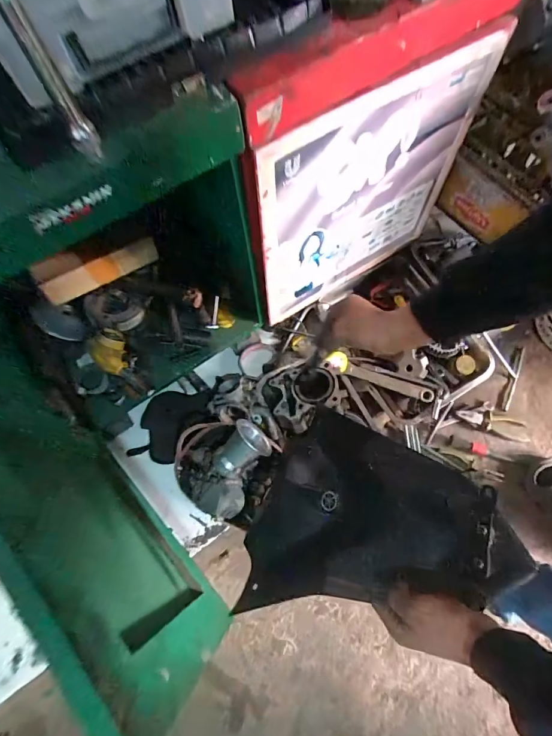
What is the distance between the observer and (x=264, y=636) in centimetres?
72.7

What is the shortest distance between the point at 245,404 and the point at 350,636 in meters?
0.515

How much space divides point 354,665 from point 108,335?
2.594 ft

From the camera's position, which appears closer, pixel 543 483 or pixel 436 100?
pixel 436 100

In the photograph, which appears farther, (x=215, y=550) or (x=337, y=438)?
(x=215, y=550)

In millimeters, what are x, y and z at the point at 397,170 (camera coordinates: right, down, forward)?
(187, -301, 591)

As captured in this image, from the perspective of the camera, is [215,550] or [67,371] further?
[215,550]

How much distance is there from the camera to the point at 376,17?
1.227 feet

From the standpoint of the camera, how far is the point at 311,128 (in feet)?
1.393

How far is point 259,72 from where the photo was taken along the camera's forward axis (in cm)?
36.8

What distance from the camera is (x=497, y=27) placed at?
1.578ft

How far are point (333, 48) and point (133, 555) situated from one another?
603 mm

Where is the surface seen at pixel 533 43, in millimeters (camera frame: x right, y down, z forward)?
(433, -543, 648)

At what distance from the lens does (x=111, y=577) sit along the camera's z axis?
15.18 inches

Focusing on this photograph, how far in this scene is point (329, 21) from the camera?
1.203 ft

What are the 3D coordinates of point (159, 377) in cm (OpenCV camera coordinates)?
(-21.8, 2.2, 72.4)

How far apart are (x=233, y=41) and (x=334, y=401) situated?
0.505 metres

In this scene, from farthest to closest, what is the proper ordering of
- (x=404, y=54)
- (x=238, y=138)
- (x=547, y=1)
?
(x=547, y=1), (x=404, y=54), (x=238, y=138)

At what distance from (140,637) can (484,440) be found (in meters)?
0.783

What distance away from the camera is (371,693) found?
27.33 inches

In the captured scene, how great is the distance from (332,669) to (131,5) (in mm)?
985

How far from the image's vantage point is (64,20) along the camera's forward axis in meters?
0.294

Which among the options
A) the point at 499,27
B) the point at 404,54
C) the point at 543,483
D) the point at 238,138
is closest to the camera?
the point at 238,138
